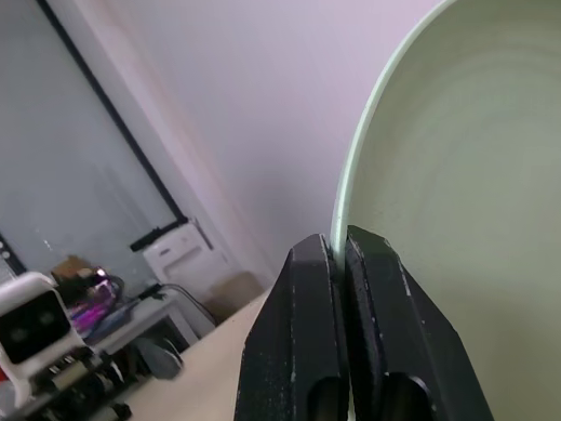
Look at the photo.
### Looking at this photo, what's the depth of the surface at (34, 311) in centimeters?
27.8 cm or so.

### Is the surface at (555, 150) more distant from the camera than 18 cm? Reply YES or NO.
NO

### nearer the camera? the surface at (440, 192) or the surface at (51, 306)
The surface at (440, 192), it seems.

